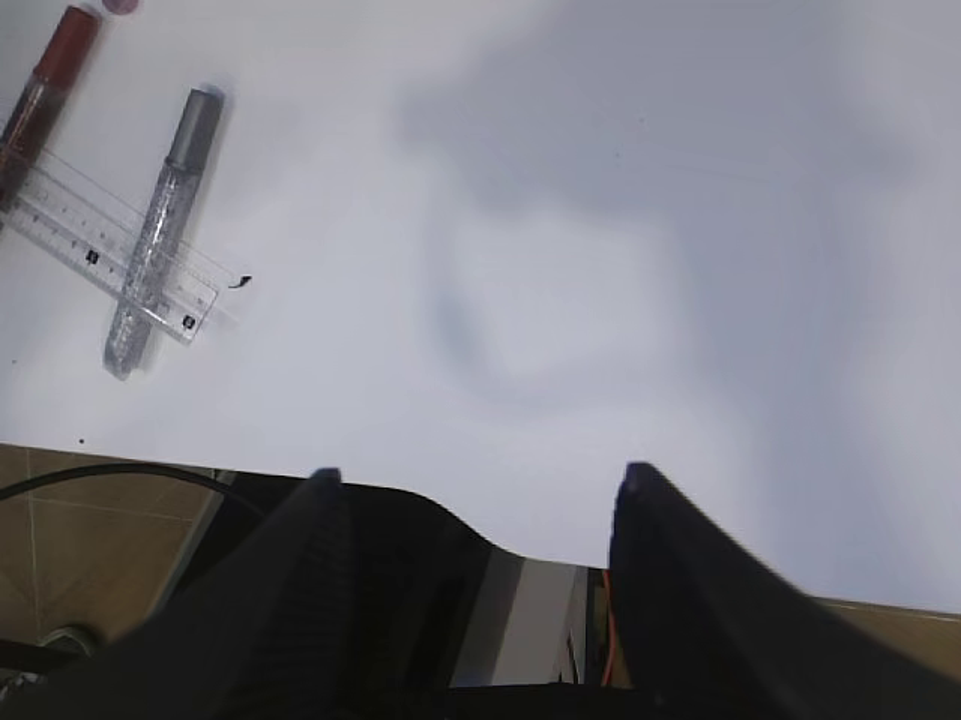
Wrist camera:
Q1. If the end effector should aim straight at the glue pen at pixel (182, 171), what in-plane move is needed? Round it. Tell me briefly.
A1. I'd say 0.12 metres to the left and 0.01 metres up.

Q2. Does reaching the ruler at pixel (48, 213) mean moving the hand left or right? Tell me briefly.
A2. Hmm, left.

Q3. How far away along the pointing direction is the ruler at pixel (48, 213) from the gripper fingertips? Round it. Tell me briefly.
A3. 0.22 metres in the pointing direction.

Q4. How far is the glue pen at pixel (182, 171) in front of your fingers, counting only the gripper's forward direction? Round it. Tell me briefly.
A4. I'd say 0.21 metres.

